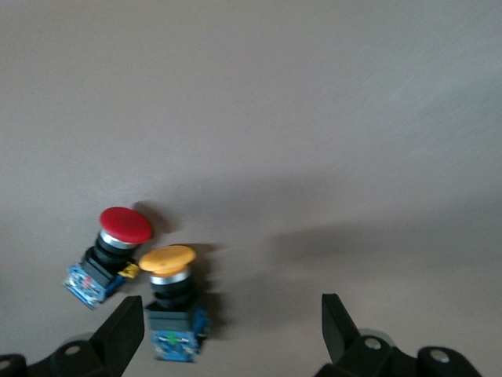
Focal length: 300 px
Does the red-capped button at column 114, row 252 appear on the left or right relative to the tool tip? left
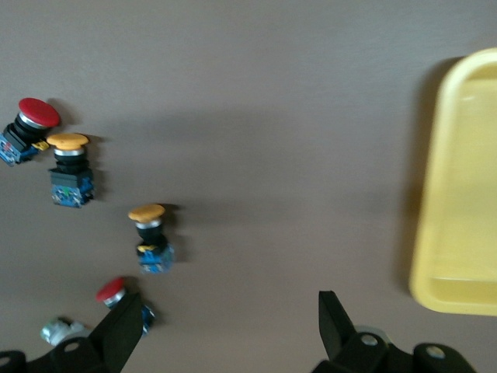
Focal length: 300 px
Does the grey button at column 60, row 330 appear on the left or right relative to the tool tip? left
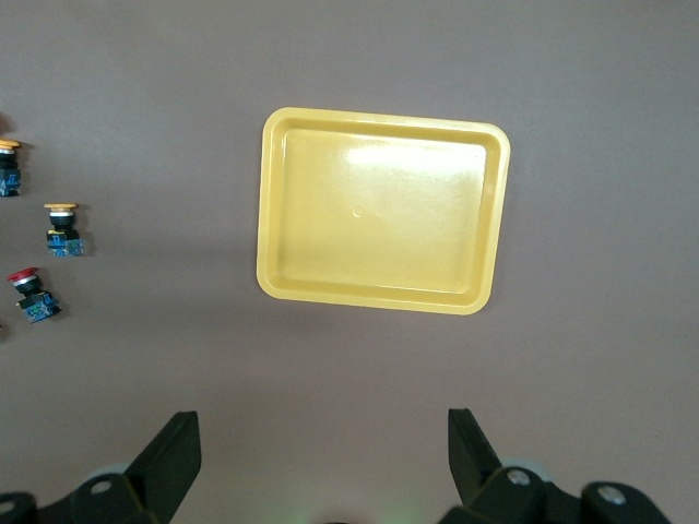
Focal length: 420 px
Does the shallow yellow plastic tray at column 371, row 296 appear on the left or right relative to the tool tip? right
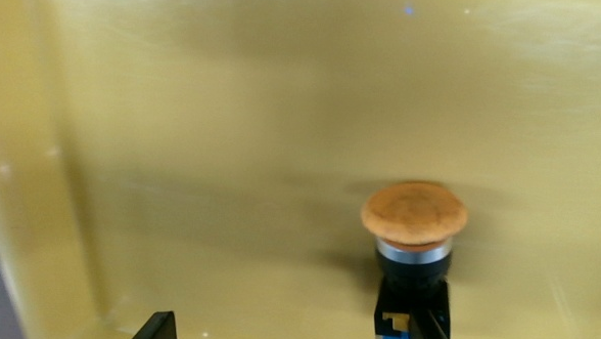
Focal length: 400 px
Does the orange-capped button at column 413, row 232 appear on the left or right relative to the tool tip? right
